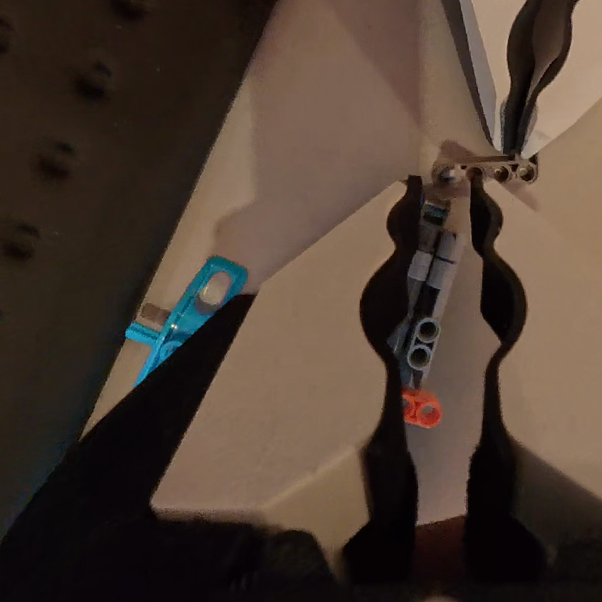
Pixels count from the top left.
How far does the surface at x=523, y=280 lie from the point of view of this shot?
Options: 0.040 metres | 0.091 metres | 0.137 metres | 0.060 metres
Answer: 0.091 metres
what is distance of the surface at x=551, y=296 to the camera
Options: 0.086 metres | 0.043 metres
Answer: 0.086 metres
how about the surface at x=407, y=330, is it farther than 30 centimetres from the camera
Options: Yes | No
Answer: No
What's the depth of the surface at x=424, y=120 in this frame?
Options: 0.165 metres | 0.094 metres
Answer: 0.165 metres
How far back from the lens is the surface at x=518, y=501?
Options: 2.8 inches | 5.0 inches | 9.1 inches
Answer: 2.8 inches
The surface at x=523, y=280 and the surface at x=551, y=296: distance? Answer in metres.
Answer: 0.006 metres
